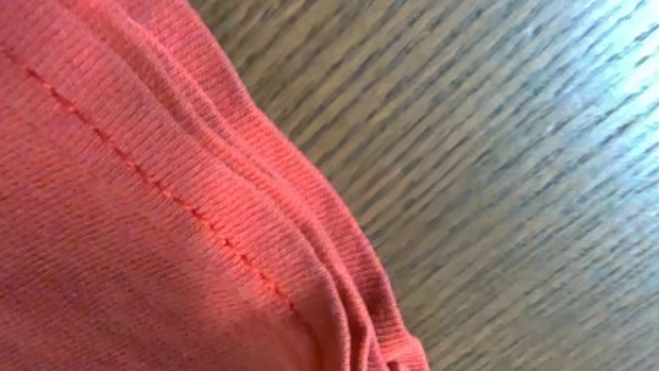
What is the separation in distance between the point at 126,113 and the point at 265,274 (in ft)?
0.10

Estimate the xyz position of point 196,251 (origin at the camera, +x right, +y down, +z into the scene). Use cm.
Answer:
(-2.0, 1.0, 8.5)

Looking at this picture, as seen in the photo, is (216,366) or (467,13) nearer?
(467,13)

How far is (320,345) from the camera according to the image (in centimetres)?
9.1

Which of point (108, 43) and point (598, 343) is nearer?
point (108, 43)

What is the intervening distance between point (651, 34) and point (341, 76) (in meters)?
0.04

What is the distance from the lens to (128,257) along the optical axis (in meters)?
0.08

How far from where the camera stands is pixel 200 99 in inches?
3.01

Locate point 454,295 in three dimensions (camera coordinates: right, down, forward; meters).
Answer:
(0.020, 0.018, 0.090)

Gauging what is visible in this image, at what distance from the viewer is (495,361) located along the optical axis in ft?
0.31

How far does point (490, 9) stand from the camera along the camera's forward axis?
72mm

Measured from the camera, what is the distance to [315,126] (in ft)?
0.25

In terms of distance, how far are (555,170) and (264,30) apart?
0.148 feet

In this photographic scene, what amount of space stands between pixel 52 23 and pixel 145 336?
47 millimetres

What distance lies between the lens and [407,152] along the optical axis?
0.08 meters

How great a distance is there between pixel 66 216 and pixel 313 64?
0.04 meters

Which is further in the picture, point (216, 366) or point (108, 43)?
point (216, 366)

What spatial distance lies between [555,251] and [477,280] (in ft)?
0.04

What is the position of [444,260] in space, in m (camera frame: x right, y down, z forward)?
(0.018, 0.012, 0.087)

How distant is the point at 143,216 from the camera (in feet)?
0.27

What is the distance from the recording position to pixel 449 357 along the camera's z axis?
95 millimetres
